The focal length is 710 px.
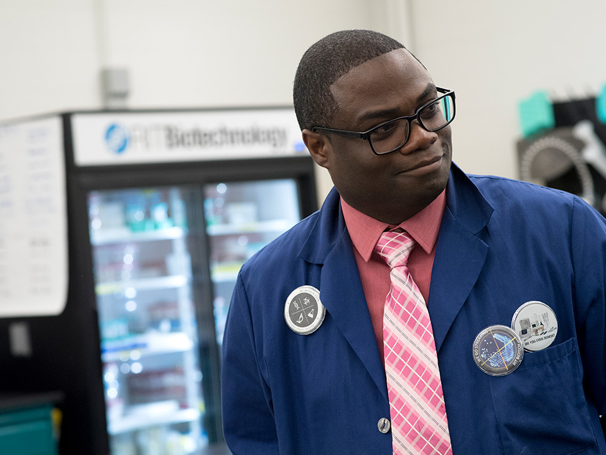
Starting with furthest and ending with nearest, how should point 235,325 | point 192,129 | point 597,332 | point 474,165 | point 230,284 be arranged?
point 474,165 → point 230,284 → point 192,129 → point 235,325 → point 597,332

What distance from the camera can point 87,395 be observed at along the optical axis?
11.5 ft

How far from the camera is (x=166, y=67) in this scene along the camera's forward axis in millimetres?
5041

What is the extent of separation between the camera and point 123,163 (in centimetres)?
371

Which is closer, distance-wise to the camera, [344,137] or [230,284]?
[344,137]

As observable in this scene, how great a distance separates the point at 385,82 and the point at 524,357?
460 mm

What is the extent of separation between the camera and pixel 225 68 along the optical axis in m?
5.29

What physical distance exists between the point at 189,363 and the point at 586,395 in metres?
3.55

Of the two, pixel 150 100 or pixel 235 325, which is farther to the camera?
pixel 150 100

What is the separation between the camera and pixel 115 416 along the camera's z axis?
4.28m

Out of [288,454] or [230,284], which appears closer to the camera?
[288,454]

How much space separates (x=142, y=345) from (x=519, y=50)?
3.46 metres

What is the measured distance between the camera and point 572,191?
4.74 m

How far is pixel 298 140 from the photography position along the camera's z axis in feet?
14.1

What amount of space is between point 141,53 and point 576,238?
14.2 ft

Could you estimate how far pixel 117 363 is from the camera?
14.4 feet

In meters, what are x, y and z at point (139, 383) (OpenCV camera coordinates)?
(-1.04, 0.99, 4.46)

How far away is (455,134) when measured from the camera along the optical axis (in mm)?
5653

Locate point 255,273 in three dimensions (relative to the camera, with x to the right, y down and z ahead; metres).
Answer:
(-0.09, 0.08, 1.27)

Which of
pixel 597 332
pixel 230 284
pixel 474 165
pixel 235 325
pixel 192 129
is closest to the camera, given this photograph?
pixel 597 332

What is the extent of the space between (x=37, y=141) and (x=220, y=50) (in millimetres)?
2022

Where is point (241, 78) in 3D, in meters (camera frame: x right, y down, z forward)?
(-0.47, -1.13, 5.37)

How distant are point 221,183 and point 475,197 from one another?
116 inches
